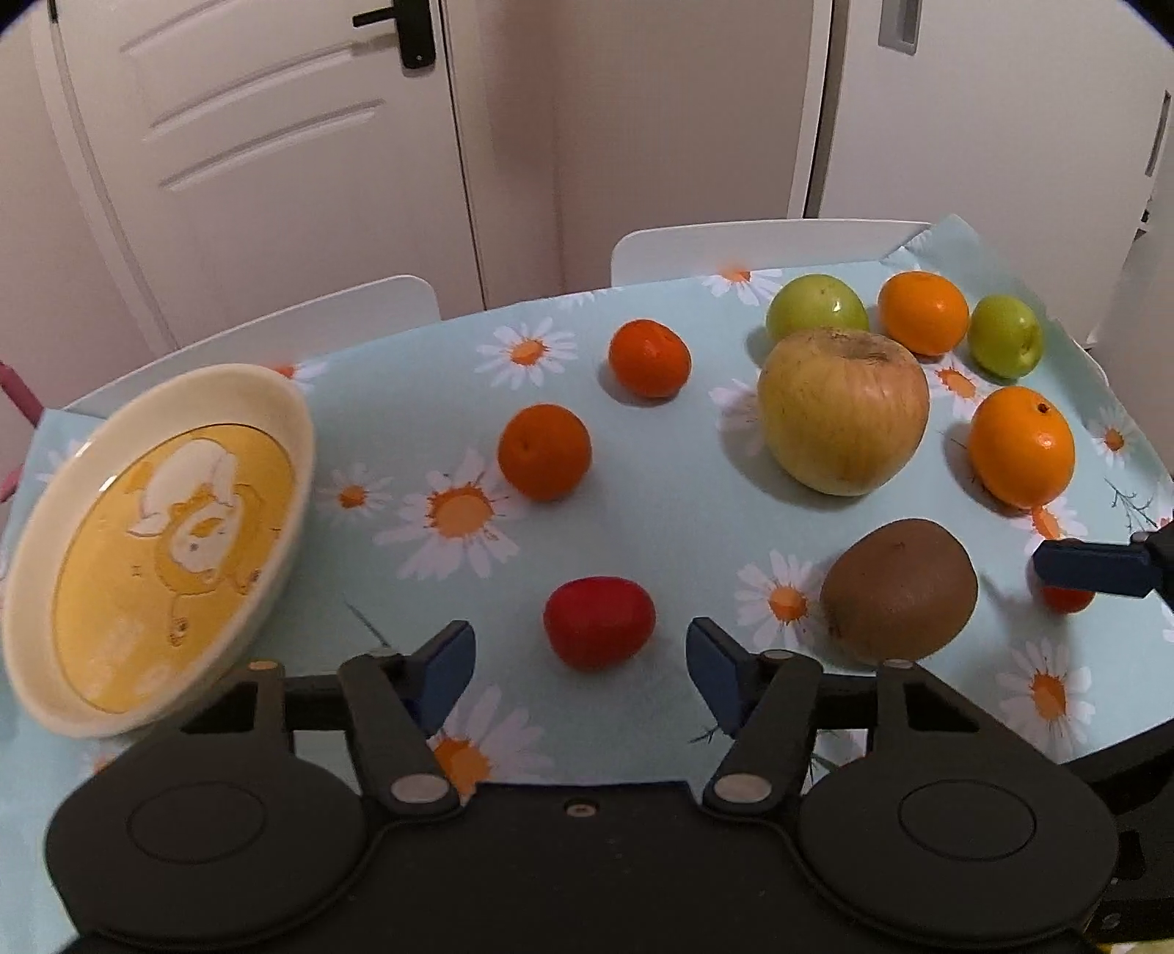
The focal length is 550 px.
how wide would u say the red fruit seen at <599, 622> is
0.036 m
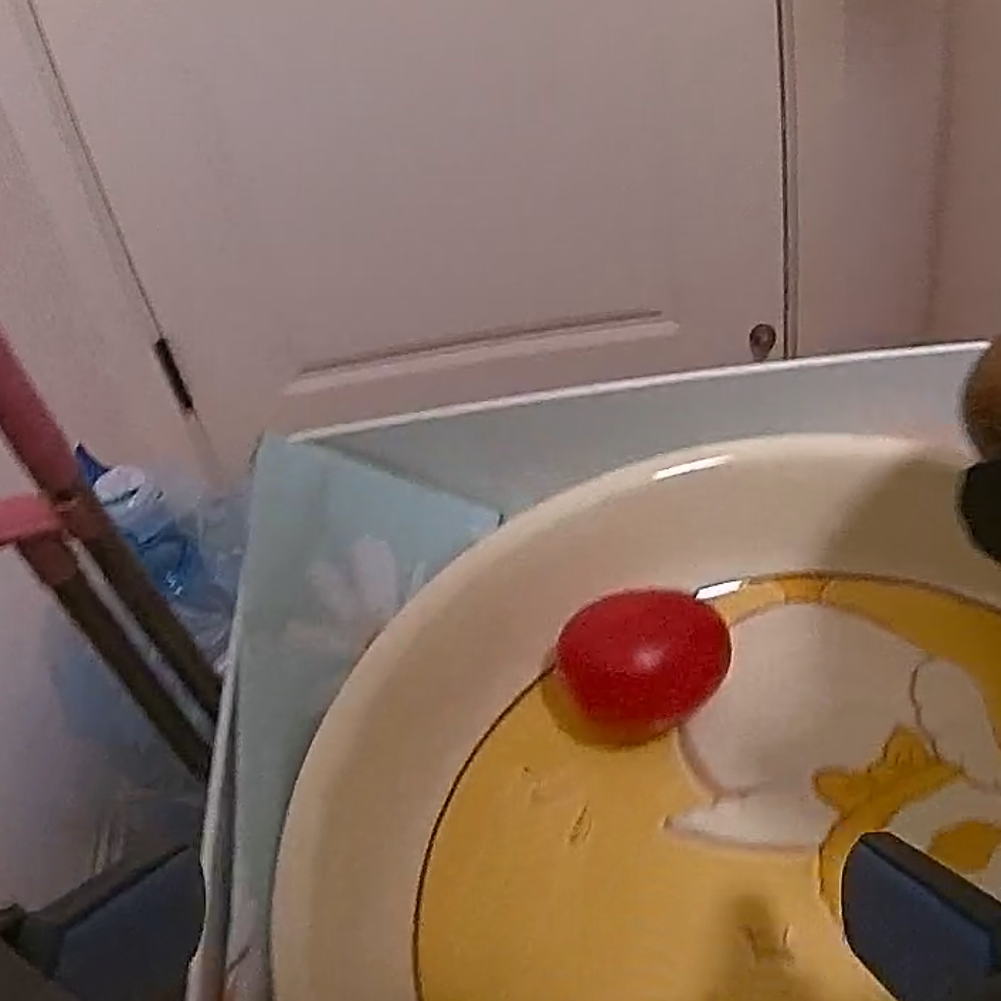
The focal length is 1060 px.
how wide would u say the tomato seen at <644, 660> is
0.037 m
